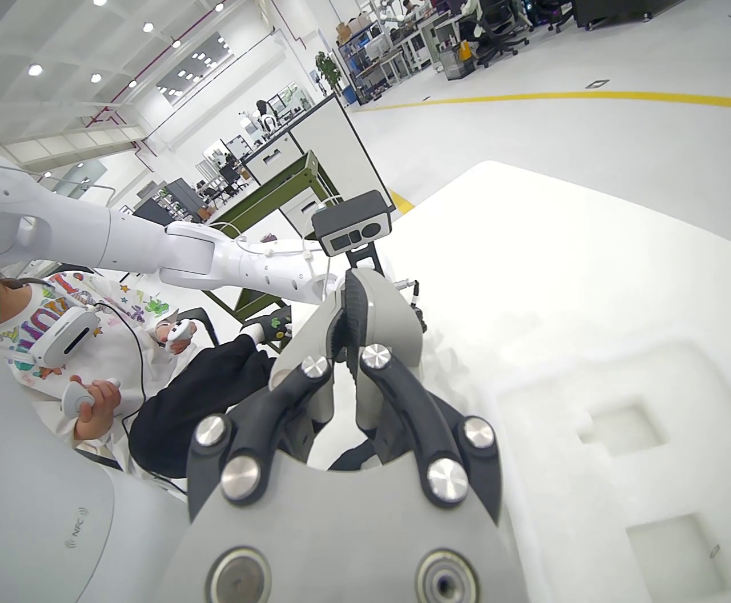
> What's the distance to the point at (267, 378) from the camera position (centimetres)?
68.7 centimetres
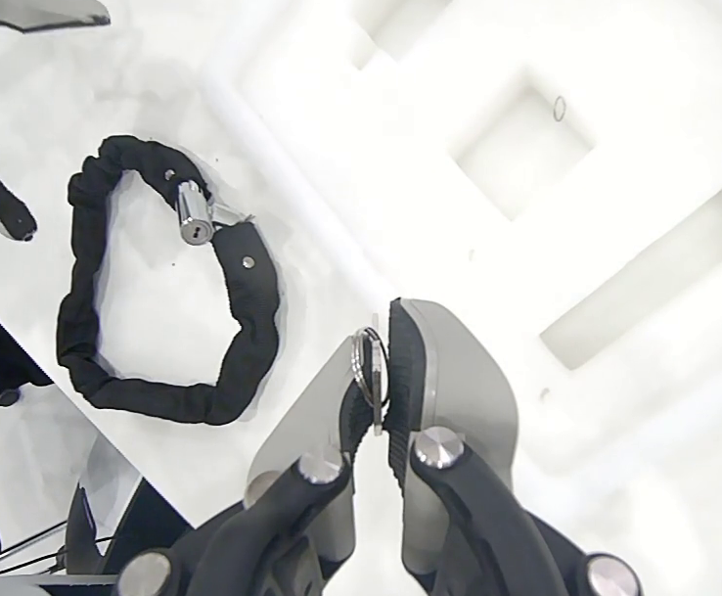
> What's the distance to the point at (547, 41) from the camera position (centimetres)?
20.8 centimetres
